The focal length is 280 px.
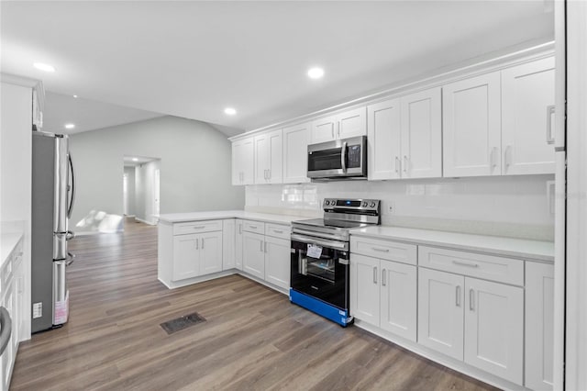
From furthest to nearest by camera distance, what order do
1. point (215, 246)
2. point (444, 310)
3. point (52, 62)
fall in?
point (215, 246), point (52, 62), point (444, 310)

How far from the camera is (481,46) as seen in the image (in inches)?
88.0

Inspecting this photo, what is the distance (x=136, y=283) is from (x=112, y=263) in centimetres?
140

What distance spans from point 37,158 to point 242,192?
747 cm

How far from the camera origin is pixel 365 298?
8.09 feet

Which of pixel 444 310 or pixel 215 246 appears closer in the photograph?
pixel 444 310

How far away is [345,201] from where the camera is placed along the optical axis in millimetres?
3305

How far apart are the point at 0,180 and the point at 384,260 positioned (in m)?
3.25

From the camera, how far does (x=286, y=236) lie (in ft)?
10.7

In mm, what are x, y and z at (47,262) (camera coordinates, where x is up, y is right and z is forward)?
(-600, -2222, 2521)

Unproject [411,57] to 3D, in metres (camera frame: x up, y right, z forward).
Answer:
(1.20, 1.03, 2.43)

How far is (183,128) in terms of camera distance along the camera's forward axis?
897 cm

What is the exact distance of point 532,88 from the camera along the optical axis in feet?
6.29

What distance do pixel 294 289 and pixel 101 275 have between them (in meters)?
3.05

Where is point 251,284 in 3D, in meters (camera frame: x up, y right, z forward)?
(-1.19, -0.55, 3.71)

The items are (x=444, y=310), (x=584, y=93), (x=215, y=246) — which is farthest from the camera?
(x=215, y=246)

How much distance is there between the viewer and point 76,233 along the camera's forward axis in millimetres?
7570

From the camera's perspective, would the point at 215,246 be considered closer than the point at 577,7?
No

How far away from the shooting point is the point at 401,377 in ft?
6.22

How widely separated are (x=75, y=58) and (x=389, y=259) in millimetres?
3168

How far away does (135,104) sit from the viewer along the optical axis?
11.9ft

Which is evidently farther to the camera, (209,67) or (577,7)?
(209,67)

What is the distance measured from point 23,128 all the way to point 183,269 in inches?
84.2
